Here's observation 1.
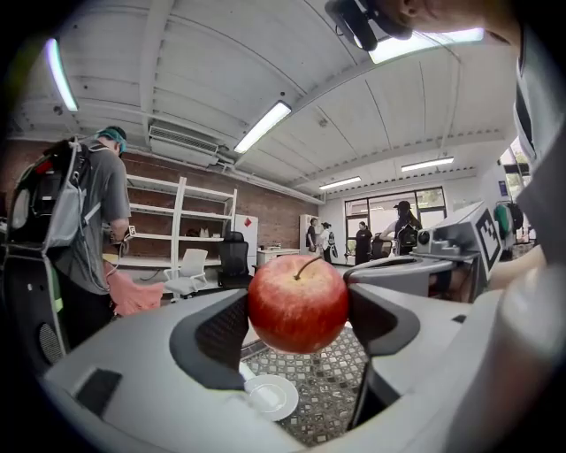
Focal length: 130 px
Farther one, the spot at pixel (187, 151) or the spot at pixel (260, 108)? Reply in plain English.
Comparing the spot at pixel (260, 108) and the spot at pixel (187, 151), the more distant object is the spot at pixel (187, 151).
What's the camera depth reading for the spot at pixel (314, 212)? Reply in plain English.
The spot at pixel (314, 212) sits 5.13 m from the camera.
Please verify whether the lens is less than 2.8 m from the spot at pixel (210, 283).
Yes
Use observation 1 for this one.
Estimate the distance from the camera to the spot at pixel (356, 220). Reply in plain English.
Looking through the camera, the spot at pixel (356, 220) is about 4.44 m away.
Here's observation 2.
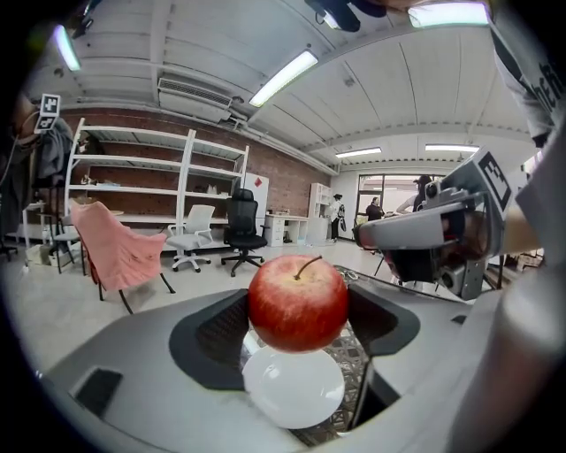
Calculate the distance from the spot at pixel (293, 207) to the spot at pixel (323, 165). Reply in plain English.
Measured point to point, the spot at pixel (293, 207) and the spot at pixel (323, 165) are 1.60 m apart.
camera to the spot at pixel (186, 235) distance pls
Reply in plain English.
Along the camera's viewing axis, the spot at pixel (186, 235) is 1.47 m out.
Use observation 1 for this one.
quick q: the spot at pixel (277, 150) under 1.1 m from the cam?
No
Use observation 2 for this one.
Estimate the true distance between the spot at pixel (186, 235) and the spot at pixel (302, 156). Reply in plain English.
distance from the spot at pixel (186, 235) to the spot at pixel (302, 156) is roughly 3.13 m
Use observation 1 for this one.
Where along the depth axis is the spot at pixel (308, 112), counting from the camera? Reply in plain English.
From the lens, the spot at pixel (308, 112) is about 1.48 m away.
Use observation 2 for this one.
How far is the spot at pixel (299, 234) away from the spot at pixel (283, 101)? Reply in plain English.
The spot at pixel (283, 101) lies at a distance from the spot at pixel (299, 234) of about 2.94 m.
